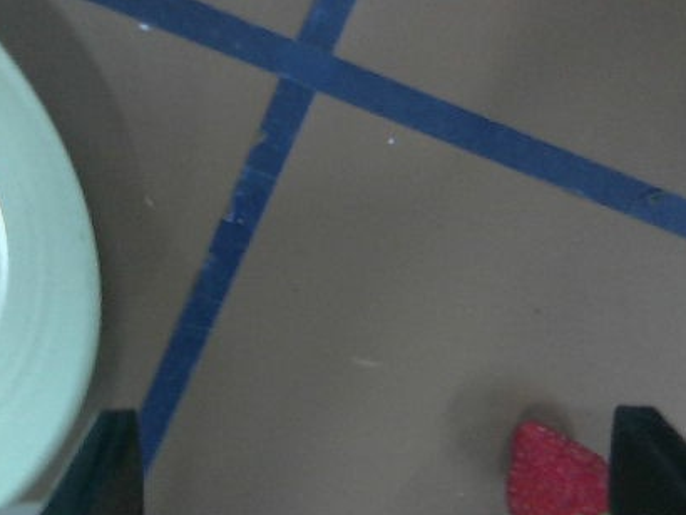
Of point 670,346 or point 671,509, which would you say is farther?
point 670,346

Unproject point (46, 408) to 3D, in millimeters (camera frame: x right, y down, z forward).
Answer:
(-79, 40, 205)

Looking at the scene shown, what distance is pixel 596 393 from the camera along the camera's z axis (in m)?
0.24

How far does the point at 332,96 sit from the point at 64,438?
0.12 m

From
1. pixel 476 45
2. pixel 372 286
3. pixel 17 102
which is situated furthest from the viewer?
pixel 372 286

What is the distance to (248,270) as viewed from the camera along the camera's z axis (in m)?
0.21

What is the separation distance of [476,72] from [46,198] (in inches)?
4.31

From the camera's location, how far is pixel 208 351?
0.730ft

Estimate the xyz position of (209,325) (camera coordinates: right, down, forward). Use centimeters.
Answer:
(-3.7, 1.9, 21.9)

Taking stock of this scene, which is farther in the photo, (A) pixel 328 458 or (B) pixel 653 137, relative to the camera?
(A) pixel 328 458

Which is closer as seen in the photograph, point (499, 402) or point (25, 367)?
point (25, 367)

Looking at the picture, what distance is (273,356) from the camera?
0.737ft

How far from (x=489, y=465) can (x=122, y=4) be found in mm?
170

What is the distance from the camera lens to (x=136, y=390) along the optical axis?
0.742ft

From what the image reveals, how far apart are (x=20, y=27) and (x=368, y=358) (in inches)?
5.00

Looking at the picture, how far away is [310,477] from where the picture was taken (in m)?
0.24

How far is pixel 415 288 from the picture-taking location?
21.9cm

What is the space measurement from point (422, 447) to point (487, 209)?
0.256 feet

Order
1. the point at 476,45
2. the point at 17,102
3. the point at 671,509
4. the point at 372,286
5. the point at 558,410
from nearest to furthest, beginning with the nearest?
the point at 671,509, the point at 17,102, the point at 476,45, the point at 372,286, the point at 558,410

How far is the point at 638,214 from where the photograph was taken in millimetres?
214

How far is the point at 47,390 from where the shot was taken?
0.20 metres

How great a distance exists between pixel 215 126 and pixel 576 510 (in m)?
0.14

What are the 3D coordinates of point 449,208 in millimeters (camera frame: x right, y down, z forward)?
(28, -13, 210)
